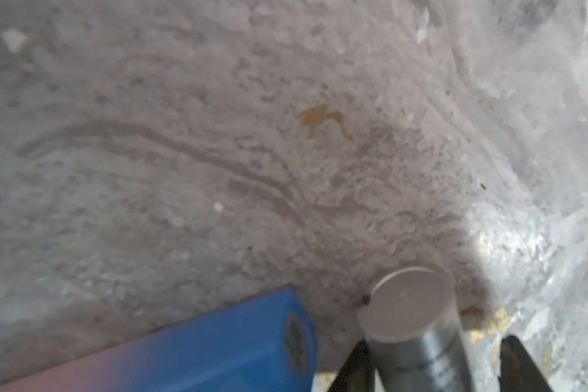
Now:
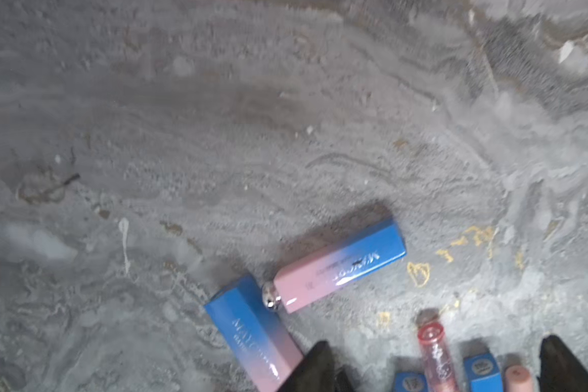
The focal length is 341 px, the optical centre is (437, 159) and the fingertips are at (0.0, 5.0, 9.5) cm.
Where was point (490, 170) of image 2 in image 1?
[531, 202]
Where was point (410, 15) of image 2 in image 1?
out of view
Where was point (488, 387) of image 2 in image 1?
out of view
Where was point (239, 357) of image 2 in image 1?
out of view
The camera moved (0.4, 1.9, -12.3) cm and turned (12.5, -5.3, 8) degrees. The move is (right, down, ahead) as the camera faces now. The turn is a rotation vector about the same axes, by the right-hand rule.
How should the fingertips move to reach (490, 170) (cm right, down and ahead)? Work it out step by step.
Match in image 1: (531, 202)
Lens distortion: small
With the camera's turn undone = (531, 202) rotated by (-12.5, 5.3, -8) degrees = (583, 266)
Parallax in y = 266 - 170 = 96 px
Pixels from centre = 266 - 159 = 107 px
Depth = (focal length * move down - pixels from centre * move ahead) / parallax = (341 * 1.9 - 107 * (-12.3)) / 96 = (647.9 - (-1316.1)) / 96 = 1964 / 96 = 20.5 cm
Right of the camera = (x - centre x) * depth / focal length = (490 - 437) * 20.5 / 341 = 3.2 cm
Down from the camera = (y - centre y) * depth / focal length = (170 - 159) * 20.5 / 341 = 0.7 cm
Offset = (right, down, depth) - fingertips = (3.2, 0.7, 20.5) - (0.0, 5.0, 9.5) = (3.2, -4.3, 11.0) cm
Between the fingers? no
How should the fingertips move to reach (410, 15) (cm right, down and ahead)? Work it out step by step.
Match in image 1: out of view, so can't triangulate
Estimated depth: about 19.1 cm
Right of the camera: about -1.5 cm
Down from the camera: about -7.6 cm
Offset = (right, down, depth) - fingertips = (-1.5, -7.6, 19.1) - (0.0, 5.0, 9.5) = (-1.5, -12.6, 9.6) cm
Between the fingers? no
